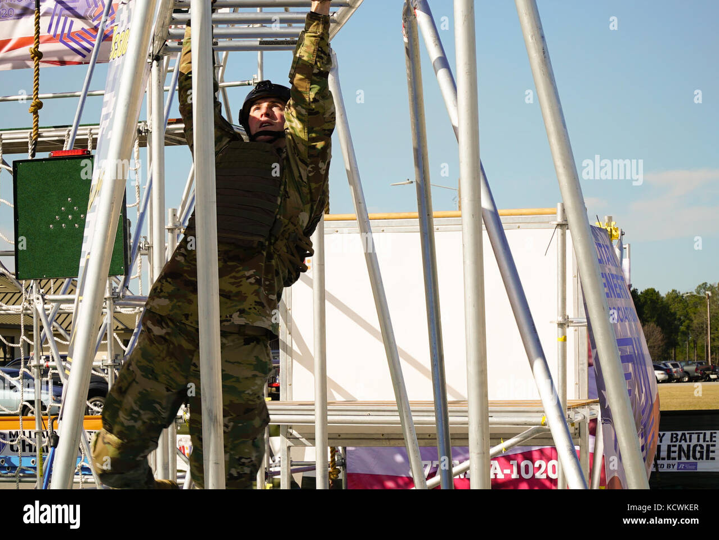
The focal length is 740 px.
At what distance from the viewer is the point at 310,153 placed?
2410 millimetres

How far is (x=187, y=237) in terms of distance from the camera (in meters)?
2.47

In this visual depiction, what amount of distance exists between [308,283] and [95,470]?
4.54 m

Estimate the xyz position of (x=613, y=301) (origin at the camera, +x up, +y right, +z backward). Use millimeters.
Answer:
(-172, 1376, -4001)

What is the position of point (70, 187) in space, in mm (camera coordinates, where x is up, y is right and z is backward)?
(487, -1717, -4398)

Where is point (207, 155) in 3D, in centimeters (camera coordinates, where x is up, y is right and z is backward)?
(30, -40, -193)

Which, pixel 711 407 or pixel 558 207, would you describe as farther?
pixel 711 407

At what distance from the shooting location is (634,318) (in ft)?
15.5

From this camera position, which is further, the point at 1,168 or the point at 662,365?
the point at 662,365

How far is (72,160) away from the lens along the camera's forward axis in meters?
4.35

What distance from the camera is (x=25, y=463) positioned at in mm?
9493

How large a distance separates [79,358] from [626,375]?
2713 millimetres

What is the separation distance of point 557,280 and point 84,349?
338cm

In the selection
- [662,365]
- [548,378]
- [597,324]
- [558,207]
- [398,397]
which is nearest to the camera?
[597,324]

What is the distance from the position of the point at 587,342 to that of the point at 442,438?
437 cm

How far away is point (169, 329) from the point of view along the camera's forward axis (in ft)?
7.88

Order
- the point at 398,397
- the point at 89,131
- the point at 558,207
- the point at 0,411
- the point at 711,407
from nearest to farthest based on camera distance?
the point at 398,397
the point at 558,207
the point at 89,131
the point at 0,411
the point at 711,407

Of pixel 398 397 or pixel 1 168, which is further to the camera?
pixel 1 168

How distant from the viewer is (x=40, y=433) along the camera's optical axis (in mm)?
5419

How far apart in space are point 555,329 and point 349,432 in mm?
2063

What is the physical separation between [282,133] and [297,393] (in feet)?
14.9

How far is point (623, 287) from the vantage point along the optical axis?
4587 millimetres

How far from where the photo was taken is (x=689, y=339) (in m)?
69.8
